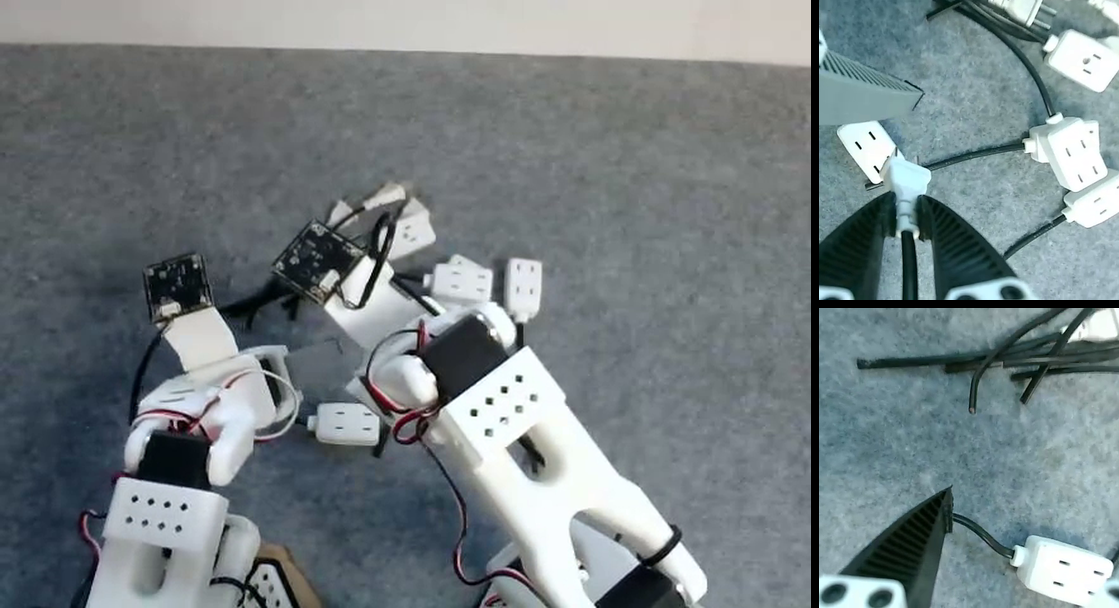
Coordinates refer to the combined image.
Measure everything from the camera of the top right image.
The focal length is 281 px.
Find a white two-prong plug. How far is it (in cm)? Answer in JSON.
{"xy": [908, 178], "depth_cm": 14.3}
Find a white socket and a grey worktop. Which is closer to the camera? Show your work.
White socket: pixel (867, 147), depth: about 20.5 cm
Grey worktop: pixel (983, 112), depth: about 23.2 cm
Compare the depths: 20.5 < 23.2
Closer: white socket
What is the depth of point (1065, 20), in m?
0.232
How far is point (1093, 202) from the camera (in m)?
0.232
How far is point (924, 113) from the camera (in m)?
0.226
